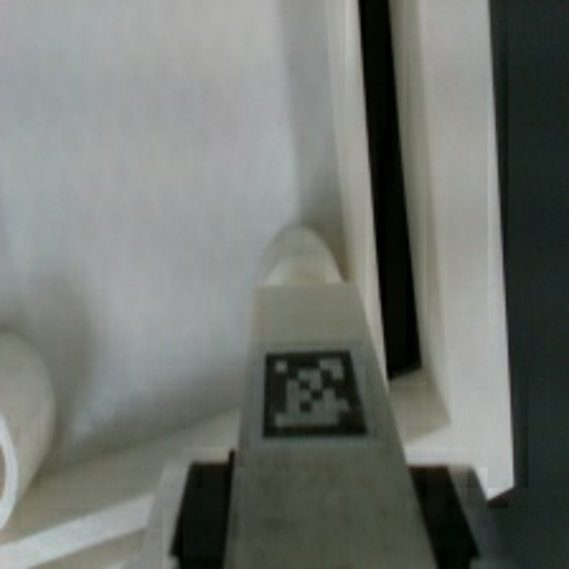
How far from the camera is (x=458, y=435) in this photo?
0.132 meters

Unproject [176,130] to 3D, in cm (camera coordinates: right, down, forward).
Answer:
(-4.0, -3.0, 14.2)

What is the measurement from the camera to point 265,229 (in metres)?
0.143

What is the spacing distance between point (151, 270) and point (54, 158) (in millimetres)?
39

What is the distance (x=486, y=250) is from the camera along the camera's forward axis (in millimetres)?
124

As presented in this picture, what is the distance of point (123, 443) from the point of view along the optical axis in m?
0.144

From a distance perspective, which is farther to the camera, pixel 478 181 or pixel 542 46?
pixel 542 46

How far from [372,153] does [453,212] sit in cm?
3.3

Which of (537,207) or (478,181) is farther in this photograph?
(537,207)

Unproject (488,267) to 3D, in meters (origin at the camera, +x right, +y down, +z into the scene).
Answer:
(0.062, -0.002, 0.125)

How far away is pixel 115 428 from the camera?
0.147 metres

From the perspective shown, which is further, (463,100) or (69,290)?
(69,290)

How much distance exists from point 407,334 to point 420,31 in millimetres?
64

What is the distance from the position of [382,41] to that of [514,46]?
4.9cm

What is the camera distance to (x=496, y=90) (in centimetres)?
14.6

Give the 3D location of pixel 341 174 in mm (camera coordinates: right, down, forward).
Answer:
(19, -21, 142)

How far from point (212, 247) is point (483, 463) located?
0.102 metres

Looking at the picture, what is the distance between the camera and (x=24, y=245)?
0.145m

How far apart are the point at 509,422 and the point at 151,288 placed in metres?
0.126

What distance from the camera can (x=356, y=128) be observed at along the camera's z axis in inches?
5.23

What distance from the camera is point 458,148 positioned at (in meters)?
0.120
